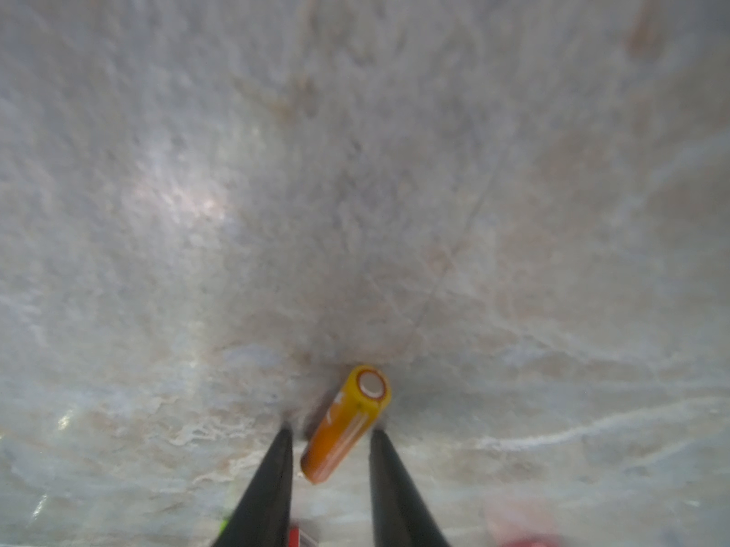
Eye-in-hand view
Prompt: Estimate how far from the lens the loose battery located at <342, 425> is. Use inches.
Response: 3.0 inches

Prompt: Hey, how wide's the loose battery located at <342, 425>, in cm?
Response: 1.1 centimetres

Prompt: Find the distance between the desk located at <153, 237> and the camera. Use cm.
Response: 5.4 centimetres

